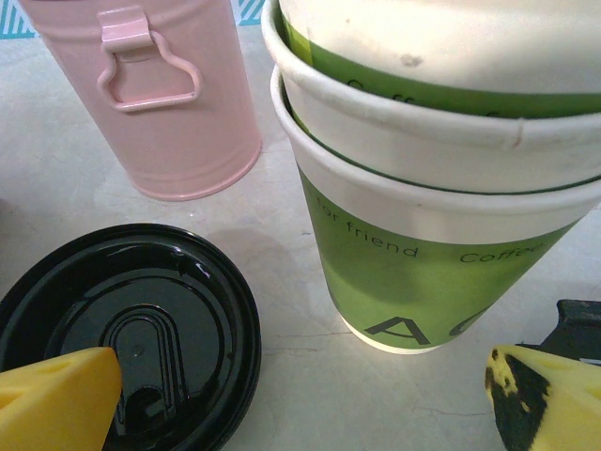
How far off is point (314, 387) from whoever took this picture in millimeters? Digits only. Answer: 151
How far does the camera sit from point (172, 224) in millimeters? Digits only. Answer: 214
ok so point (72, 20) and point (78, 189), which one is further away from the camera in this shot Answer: point (78, 189)
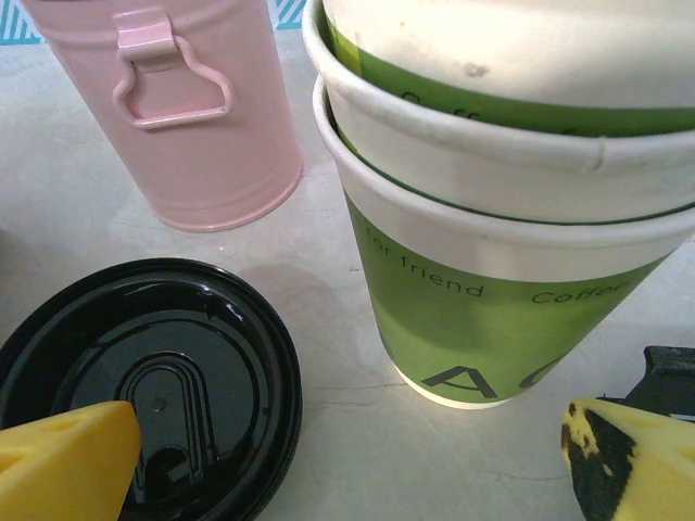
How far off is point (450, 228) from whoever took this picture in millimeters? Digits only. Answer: 70
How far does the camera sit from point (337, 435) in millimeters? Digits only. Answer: 154
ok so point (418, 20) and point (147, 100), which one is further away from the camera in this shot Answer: point (147, 100)
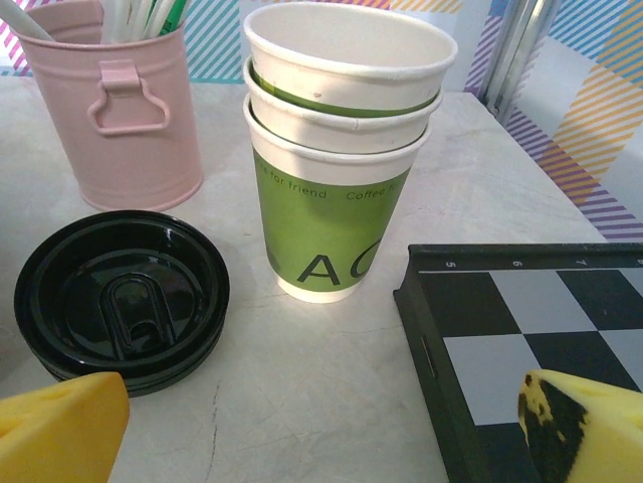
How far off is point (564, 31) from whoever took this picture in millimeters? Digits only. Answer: 442
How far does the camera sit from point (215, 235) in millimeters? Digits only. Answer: 275
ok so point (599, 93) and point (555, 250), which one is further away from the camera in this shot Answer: point (599, 93)
